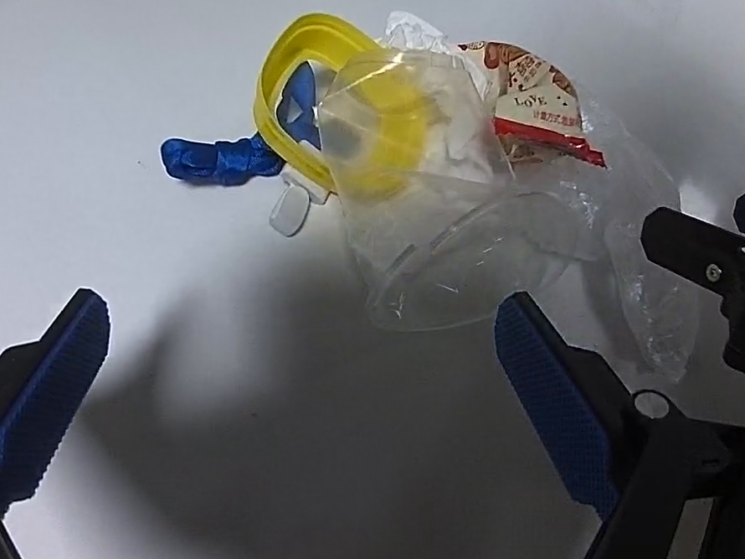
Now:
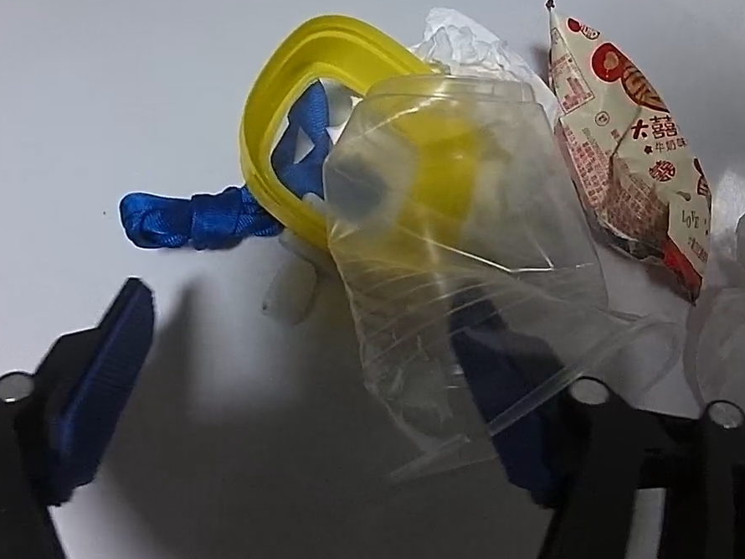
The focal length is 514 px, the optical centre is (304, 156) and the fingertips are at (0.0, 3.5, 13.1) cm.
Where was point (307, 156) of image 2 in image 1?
[299, 117]
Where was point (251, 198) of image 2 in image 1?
[261, 143]
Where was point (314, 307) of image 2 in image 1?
[306, 223]
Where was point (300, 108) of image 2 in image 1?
[293, 82]
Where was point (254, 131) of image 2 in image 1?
[265, 96]
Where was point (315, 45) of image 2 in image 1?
[304, 35]
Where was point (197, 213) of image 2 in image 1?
[220, 153]
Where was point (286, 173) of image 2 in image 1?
[286, 126]
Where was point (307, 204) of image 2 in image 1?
[303, 148]
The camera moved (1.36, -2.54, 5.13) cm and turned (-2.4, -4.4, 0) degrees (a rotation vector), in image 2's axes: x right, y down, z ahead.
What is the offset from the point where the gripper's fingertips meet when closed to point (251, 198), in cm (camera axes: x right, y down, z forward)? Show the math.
Same point in image 1: (261, 143)
Lens distortion: small
With the camera's turn undone = (261, 143) rotated by (2.4, 4.4, 0) degrees = (301, 121)
Shift in y = 121 - 198 = -77 px
Pixels from centre = 121 - 156 = -35 px
Depth = (focal length * move down - pixels from centre * move ahead) / shift = (514 * (-2.54) - (-35) * 5.13) / (-77) = (-1305.56 - (-179.55)) / (-77) = -1126.01 / (-77) = 14.6 cm
Right of the camera = (x - centre x) * depth / focal length = (251 - 304) * 14.6 / 514 = -1.5 cm
Down from the camera = (y - centre y) * depth / focal length = (198 - 156) * 14.6 / 514 = 1.2 cm
From the fingertips = (right, down, depth) - fingertips = (-1.5, 1.2, 14.6) - (0.0, 3.5, 13.1) = (-1.5, -2.3, 1.5) cm
Would closing now pinch that exact spot? no
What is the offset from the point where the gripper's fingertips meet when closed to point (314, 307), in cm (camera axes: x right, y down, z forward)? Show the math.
Same point in image 1: (306, 223)
Lens distortion: small
With the camera's turn undone = (306, 223) rotated by (2.4, 4.4, 0) degrees = (345, 201)
Shift in y = 201 - 307 = -106 px
Pixels from centre = 201 - 156 = 45 px
Depth = (focal length * move down - pixels from centre * move ahead) / shift = (514 * (-2.54) - 45 * 5.13) / (-106) = (-1305.56 - 230.85) / (-106) = -1536.41 / (-106) = 14.5 cm
Right of the camera = (x - centre x) * depth / focal length = (314 - 304) * 14.5 / 514 = 0.3 cm
Down from the camera = (y - centre y) * depth / focal length = (307 - 156) * 14.5 / 514 = 4.3 cm
From the fingertips = (right, down, depth) - fingertips = (0.3, 4.3, 14.5) - (0.0, 3.5, 13.1) = (0.3, 0.8, 1.4) cm
Would closing now pinch that exact spot? maybe
